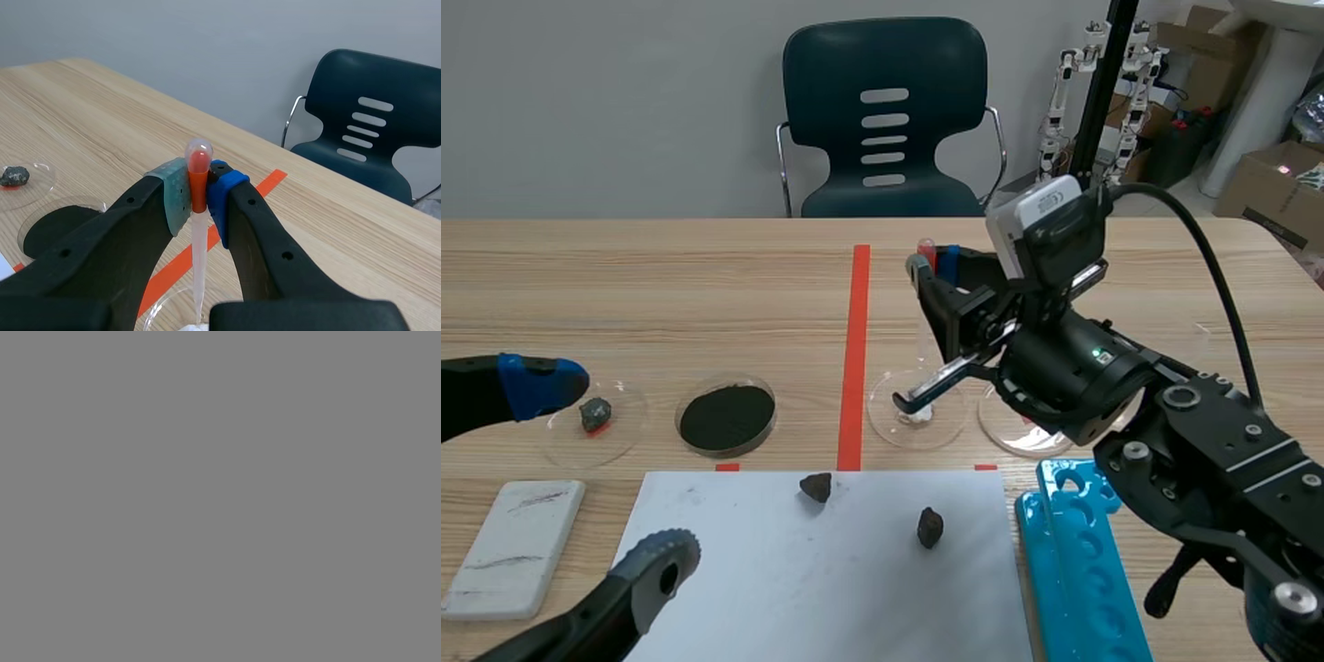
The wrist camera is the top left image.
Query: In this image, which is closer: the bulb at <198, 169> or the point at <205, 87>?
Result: The bulb at <198, 169>
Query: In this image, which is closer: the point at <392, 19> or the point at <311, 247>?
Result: The point at <311, 247>
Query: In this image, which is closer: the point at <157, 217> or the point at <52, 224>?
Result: The point at <157, 217>
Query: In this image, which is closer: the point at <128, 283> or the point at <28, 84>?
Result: The point at <128, 283>
